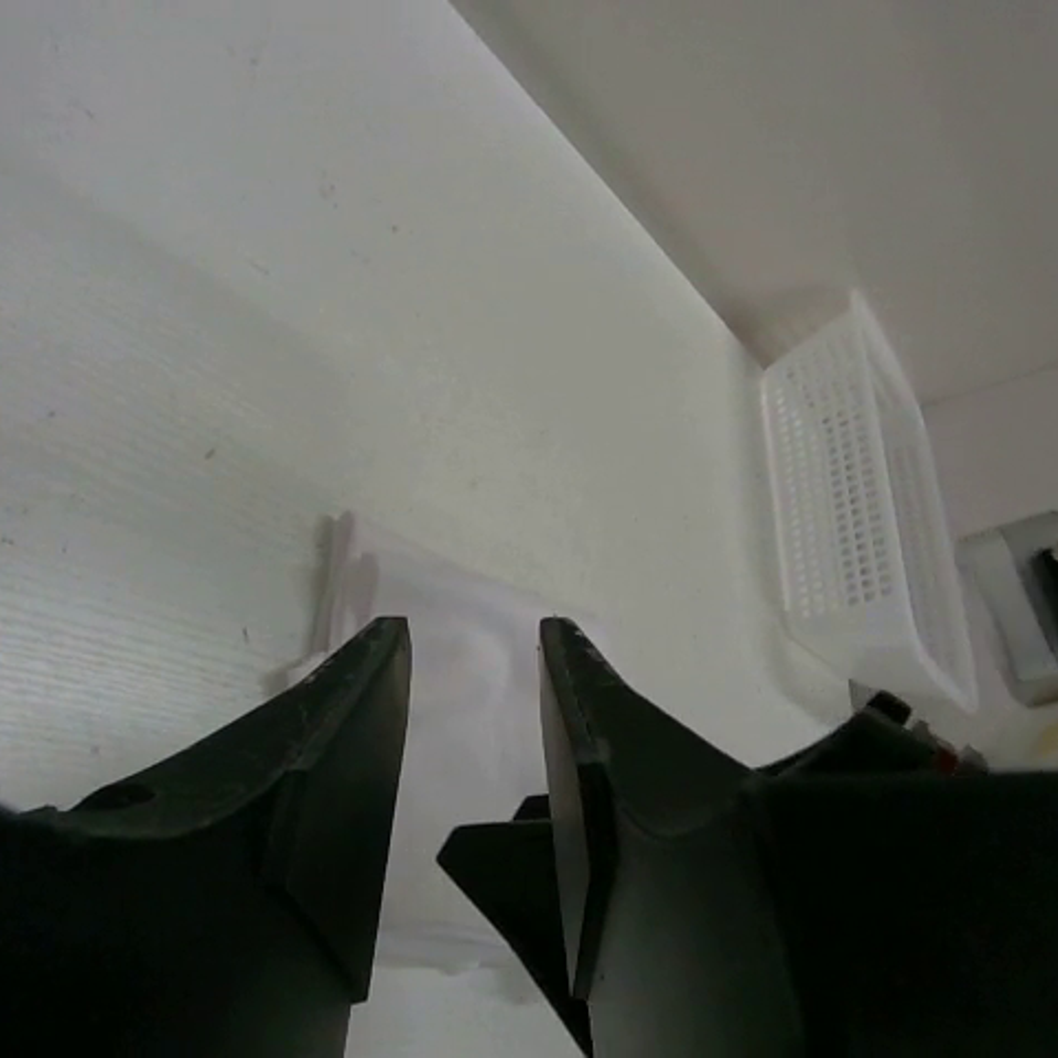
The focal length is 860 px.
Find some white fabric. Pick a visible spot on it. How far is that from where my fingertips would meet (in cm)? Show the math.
Where the fingertips would meet: pixel (469, 637), depth: about 14.9 cm
White fabric: pixel (472, 765), depth: about 37.0 cm
Forward = object depth - fingertip depth = 37.0 - 14.9 = 22.1 cm
Right of the fingertips: about -0.6 cm
Down from the fingertips: about 8.0 cm
Total distance = sqrt(forward^2 + right^2 + down^2) = sqrt(22.1^2 + (-0.6)^2 + 8.0^2) = 23.5 cm
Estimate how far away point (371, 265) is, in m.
0.39
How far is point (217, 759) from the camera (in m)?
0.09
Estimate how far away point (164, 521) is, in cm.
27.9
